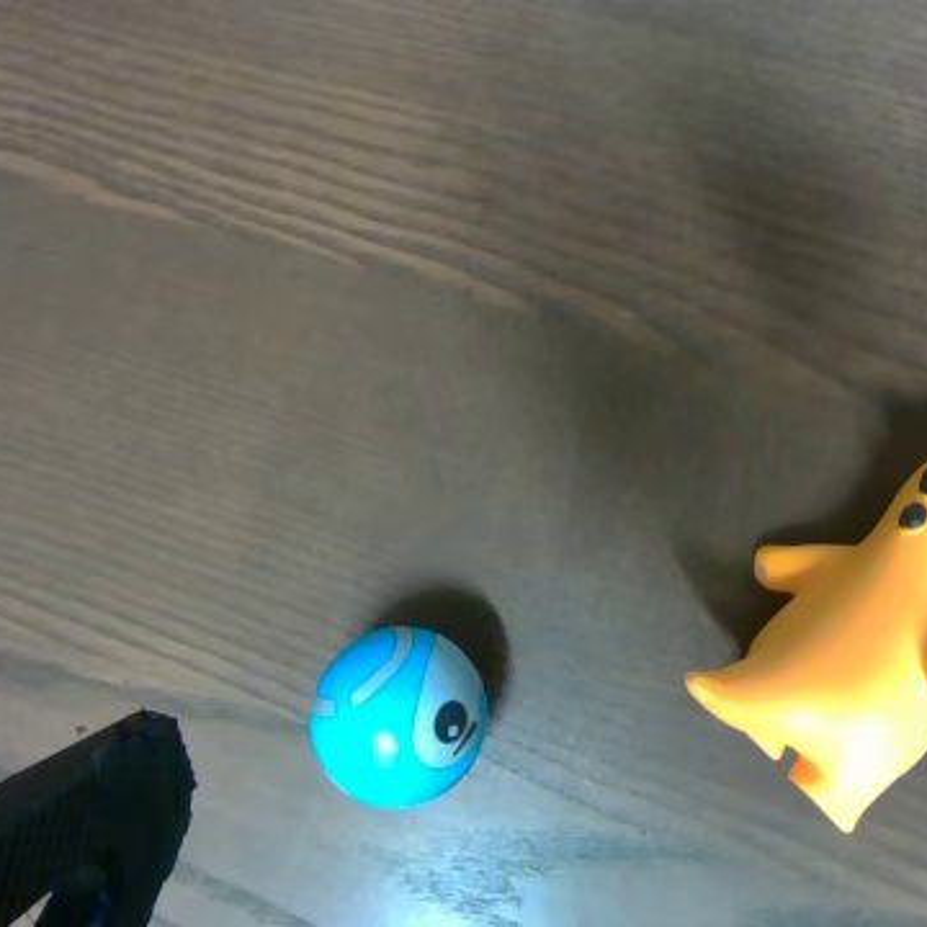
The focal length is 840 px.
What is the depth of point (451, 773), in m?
0.270
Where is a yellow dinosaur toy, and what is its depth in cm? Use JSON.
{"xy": [912, 619], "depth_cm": 25.8}
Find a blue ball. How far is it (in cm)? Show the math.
Position in the image: (400, 714)
Endpoints: (335, 782), (464, 652)
Size in the image = √((464 − 335)² + (782 − 652)²) = 183 px
Physical size ≈ 5.7 cm
Depth = focal length × physical size / size in the image = 840 × 5.7 / 183 = 26.2 cm
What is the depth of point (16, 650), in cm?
32.8
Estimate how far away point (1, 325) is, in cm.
35.4
